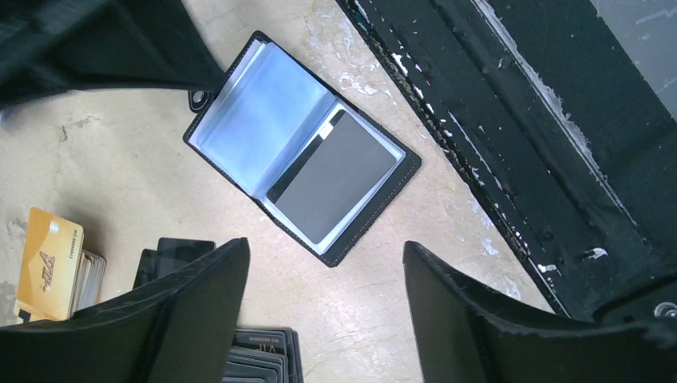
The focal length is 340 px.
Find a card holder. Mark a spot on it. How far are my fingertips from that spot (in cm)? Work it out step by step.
Where the fingertips would meet: at (325, 250), depth ≈ 14.8 cm
Card holder: at (283, 136), depth ≈ 24.6 cm
Forward = object depth - fingertip depth = 24.6 - 14.8 = 9.8 cm
Right of the fingertips ≈ -3.6 cm
Down from the fingertips ≈ -6.6 cm
Total distance = sqrt(forward^2 + right^2 + down^2) = sqrt(9.8^2 + (-3.6)^2 + (-6.6)^2) = 12.4 cm
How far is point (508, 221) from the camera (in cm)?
22.8
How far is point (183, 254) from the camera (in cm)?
28.2
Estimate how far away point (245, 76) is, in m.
0.251
